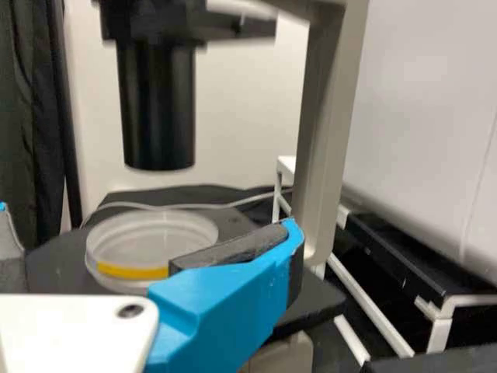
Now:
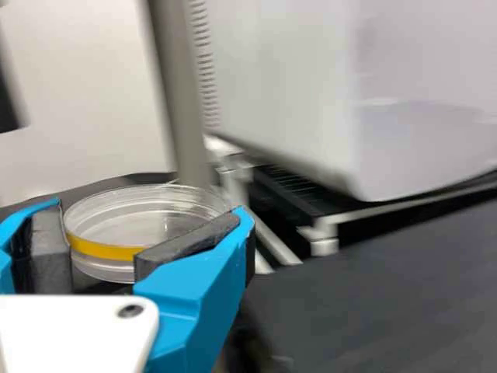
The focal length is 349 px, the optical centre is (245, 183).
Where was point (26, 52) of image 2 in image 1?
hidden
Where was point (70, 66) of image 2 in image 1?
hidden
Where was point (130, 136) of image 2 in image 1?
[210, 154]
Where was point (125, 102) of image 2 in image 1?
[212, 122]
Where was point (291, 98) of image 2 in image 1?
[425, 165]
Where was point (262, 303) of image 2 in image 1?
out of view
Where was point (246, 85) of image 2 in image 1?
[365, 138]
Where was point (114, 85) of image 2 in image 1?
[205, 105]
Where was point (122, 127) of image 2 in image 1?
[204, 144]
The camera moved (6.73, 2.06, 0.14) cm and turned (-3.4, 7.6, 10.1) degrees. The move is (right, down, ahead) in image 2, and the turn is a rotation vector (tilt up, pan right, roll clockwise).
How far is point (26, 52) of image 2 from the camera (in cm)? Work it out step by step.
Same point in image 1: hidden, so can't triangulate
Estimated depth ≈ 81.5 cm
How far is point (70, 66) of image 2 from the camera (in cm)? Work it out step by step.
Same point in image 1: hidden, so can't triangulate
Estimated depth ≈ 85.5 cm
